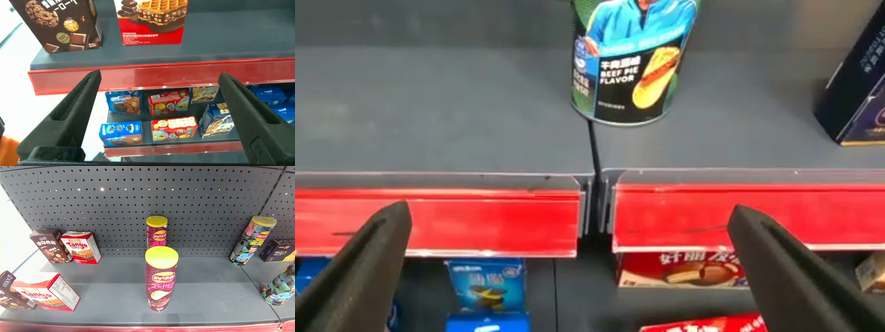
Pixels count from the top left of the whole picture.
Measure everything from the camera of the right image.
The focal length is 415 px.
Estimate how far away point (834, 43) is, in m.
0.323
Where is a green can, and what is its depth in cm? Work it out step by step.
Position in the image: (633, 57)
Edge pixels: (573, 62), (680, 62)
Apparent size = 680 - 573 = 107 px
Real size ≈ 6.2 cm
Depth = focal length × real size / apparent size = 415 × 6.2 / 107 = 24.0 cm
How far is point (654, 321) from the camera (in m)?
0.629
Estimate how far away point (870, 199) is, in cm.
23.6
